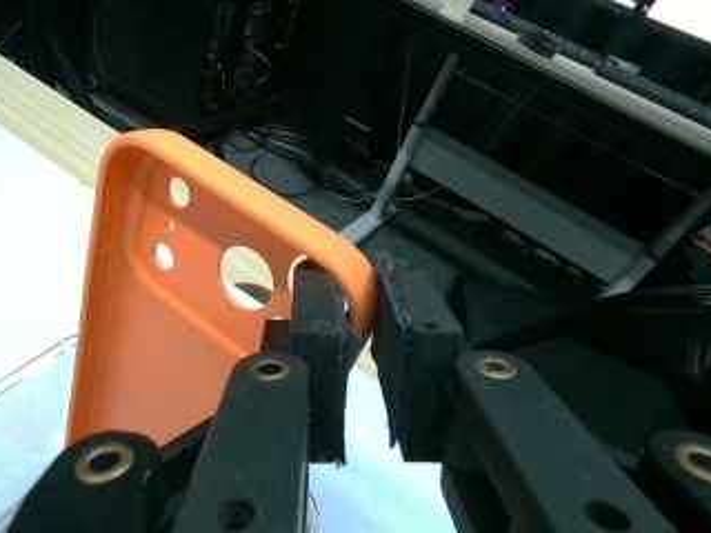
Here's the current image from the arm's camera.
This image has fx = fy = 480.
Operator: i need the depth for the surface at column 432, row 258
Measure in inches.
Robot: 66.4 in.
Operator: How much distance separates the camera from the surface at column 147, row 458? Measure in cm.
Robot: Close to 5.5 cm.
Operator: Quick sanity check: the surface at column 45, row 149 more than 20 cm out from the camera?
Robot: Yes.
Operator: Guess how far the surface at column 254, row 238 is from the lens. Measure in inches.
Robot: Approximately 3.7 in.
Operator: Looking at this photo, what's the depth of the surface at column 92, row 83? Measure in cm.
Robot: Around 156.4 cm.
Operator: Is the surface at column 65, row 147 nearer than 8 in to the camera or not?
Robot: No.
